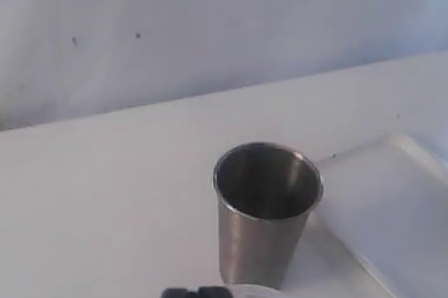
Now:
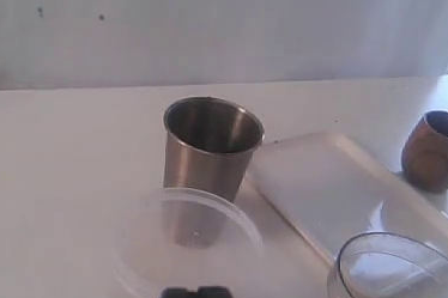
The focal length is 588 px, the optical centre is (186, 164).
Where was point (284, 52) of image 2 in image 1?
[336, 38]
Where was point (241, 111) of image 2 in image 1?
[297, 157]
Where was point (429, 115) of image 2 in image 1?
out of view
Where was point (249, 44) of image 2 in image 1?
[297, 37]
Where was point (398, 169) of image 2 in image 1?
out of view
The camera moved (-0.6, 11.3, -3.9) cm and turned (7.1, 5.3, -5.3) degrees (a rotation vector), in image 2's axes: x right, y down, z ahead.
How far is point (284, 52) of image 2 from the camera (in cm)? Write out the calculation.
In image 1: (336, 38)
Lens distortion: small
With the camera's turn undone = (336, 38) rotated by (-7.1, -5.3, 5.3) degrees = (284, 126)
Parallax in y = 126 - 52 = 74 px
Pixels from centre = 126 - 164 = -38 px
Depth = (focal length × move down - pixels from centre × move ahead) / parallax = (588 × 11.3 - (-38) × (-3.9)) / 74 = (6644.4 - 148.2) / 74 = 6496.2 / 74 = 87.8 cm
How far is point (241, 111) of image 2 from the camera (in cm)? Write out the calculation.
In image 1: (297, 157)
Lens distortion: small
With the camera's turn undone = (297, 157) rotated by (-7.1, -5.3, 5.3) degrees = (239, 237)
Parallax in y = 237 - 111 = 126 px
Pixels from centre = 237 - 164 = 73 px
Depth = (focal length × move down - pixels from centre × move ahead) / parallax = (588 × 11.3 - 73 × (-3.9)) / 126 = (6644.4 - (-284.7)) / 126 = 6929.1 / 126 = 55.0 cm
